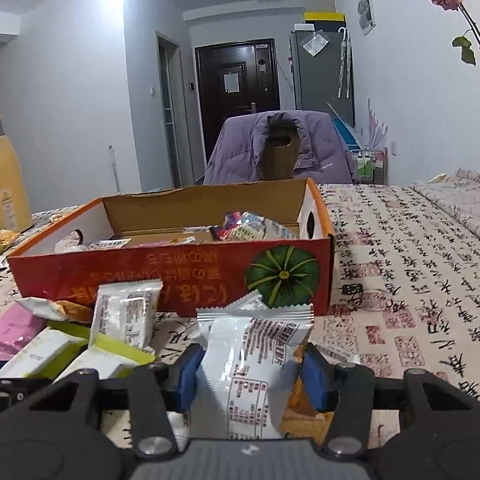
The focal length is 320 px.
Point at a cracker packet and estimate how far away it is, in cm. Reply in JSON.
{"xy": [249, 367], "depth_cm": 11.9}
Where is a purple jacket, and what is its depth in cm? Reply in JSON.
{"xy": [324, 160], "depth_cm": 114.7}
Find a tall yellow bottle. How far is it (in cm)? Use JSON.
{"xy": [1, 199], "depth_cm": 55.7}
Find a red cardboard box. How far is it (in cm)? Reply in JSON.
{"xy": [292, 272], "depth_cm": 24.5}
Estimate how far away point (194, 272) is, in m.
0.25
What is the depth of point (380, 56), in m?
1.58
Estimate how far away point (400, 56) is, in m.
1.29
